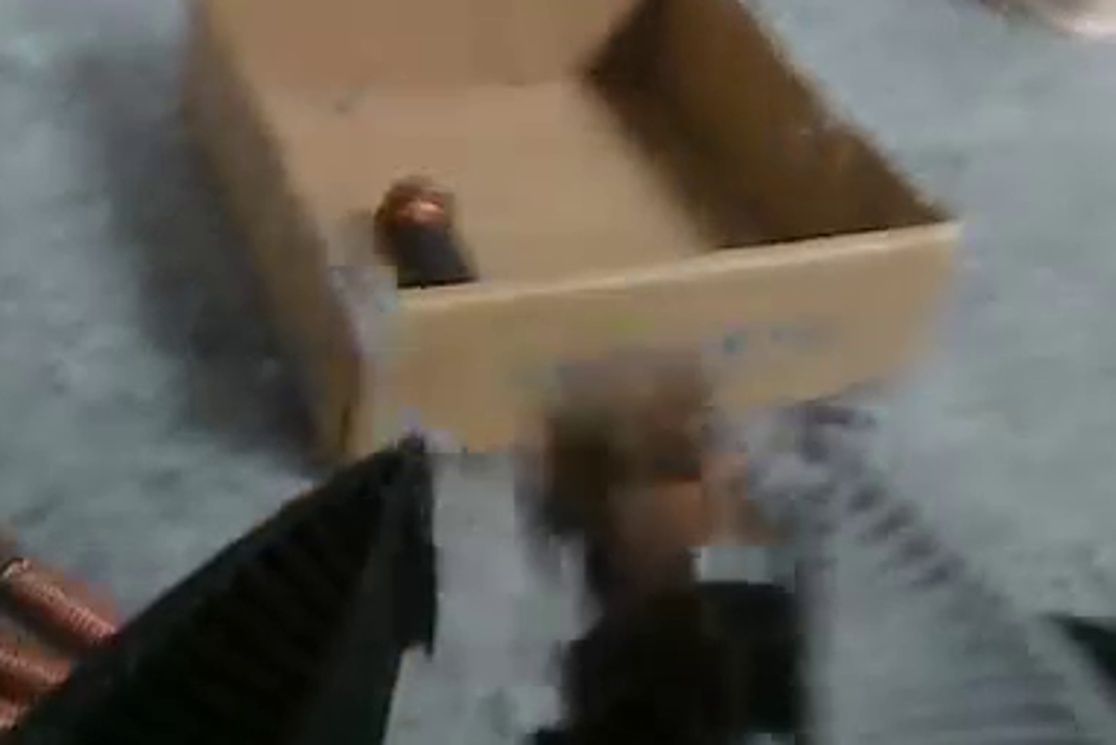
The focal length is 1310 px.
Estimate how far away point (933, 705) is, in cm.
8.8
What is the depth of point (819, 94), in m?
0.349
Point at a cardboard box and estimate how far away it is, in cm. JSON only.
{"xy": [550, 97], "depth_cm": 38.8}
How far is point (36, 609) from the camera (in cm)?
22.5
